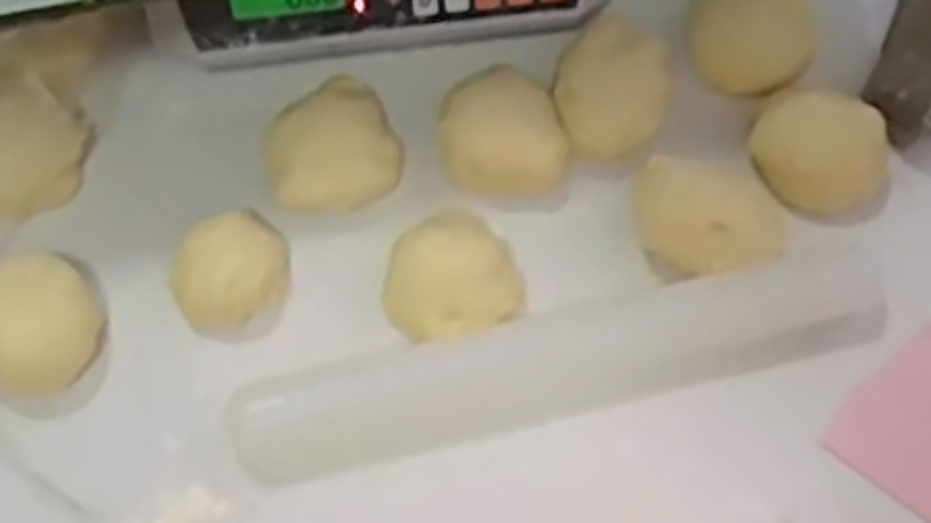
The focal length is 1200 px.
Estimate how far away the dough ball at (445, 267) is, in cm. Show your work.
Edges: (382, 292), (526, 293)
Real span ≈ 7.0 cm
Apparent span = √((526 - 382)² + (293 - 292)²) = 144 px
Depth = focal length × real span / apparent span = 1200 × 7.0 / 144 = 58.3 cm
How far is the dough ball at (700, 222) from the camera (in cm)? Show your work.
Edges: (636, 218), (785, 218)
Real span ≈ 7.3 cm
Apparent span = 785 - 636 = 149 px
Depth = focal length × real span / apparent span = 1200 × 7.3 / 149 = 58.8 cm
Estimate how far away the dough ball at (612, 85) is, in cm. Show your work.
Edges: (609, 12), (609, 159)
Real span ≈ 7.4 cm
Apparent span = 159 - 12 = 147 px
Depth = focal length × real span / apparent span = 1200 × 7.4 / 147 = 60.4 cm
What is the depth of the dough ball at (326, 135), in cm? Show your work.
Edges: (263, 146), (403, 146)
Real span ≈ 6.9 cm
Apparent span = 403 - 263 = 140 px
Depth = focal length × real span / apparent span = 1200 × 6.9 / 140 = 59.1 cm
